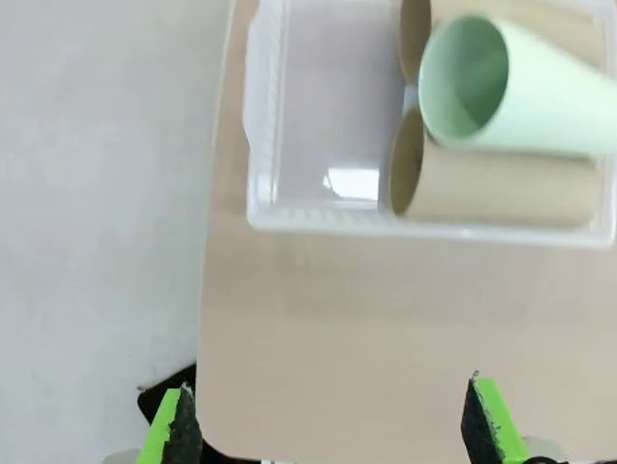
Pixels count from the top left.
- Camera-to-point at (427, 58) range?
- 309 mm.
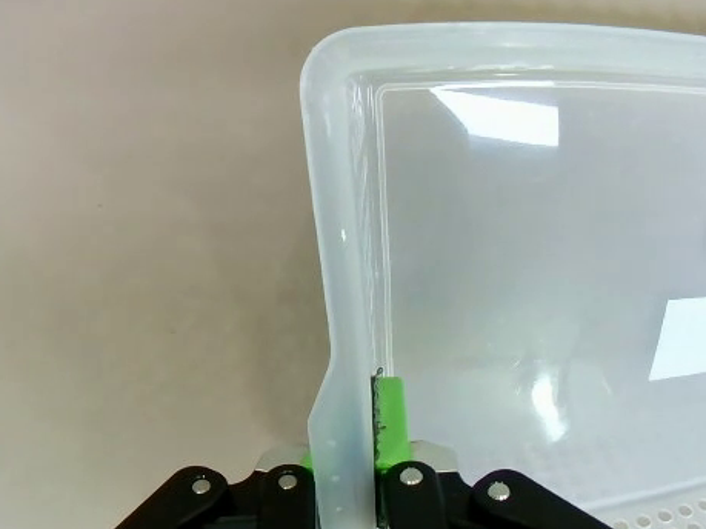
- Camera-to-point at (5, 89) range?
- 160 mm.
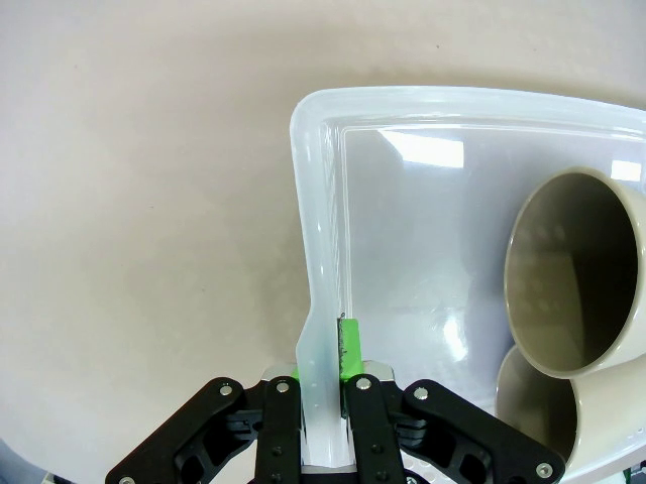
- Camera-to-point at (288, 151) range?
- 164 mm.
